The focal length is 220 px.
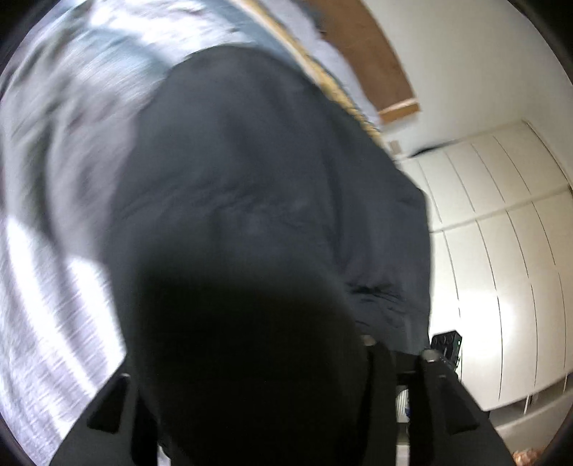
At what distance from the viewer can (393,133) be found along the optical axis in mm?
1433

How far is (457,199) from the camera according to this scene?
4.153ft

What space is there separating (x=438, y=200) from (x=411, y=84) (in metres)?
0.897

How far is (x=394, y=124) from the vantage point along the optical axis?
136.2 cm

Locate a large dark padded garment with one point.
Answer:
(251,161)

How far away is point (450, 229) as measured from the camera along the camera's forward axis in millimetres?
1253

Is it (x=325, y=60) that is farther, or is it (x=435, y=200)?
(x=435, y=200)

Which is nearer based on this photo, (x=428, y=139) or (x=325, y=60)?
(x=325, y=60)

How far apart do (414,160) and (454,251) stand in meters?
0.919

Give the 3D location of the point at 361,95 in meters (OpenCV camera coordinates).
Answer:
(0.405, -0.776, 0.919)

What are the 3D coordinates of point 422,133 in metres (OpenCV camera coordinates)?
(1.131, -0.887, 1.374)

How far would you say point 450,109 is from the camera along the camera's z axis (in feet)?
3.524

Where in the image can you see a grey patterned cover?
[54,179]

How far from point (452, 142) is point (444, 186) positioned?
490mm

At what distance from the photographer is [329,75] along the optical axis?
0.759 meters

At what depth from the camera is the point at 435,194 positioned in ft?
4.612

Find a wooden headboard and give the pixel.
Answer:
[376,61]

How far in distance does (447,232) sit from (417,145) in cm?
79.6

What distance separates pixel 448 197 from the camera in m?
1.324
